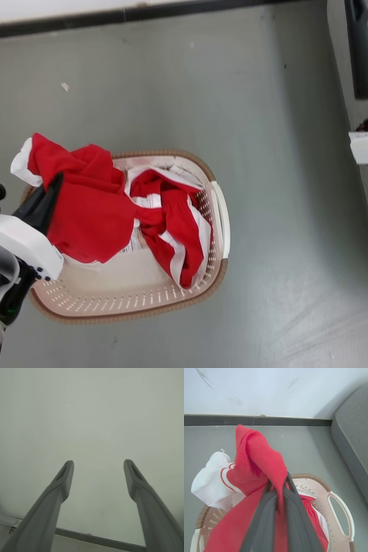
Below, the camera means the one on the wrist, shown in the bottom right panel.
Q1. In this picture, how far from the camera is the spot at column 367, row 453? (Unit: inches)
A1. ~16.7 in

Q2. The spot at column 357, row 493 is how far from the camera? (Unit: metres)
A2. ~0.530 m

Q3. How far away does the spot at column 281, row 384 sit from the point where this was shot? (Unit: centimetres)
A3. ~39.4 cm

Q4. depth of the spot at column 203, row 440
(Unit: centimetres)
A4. ~43.1 cm

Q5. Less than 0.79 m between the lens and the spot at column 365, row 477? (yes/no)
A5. yes

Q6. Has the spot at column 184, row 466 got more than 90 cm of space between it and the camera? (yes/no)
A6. no

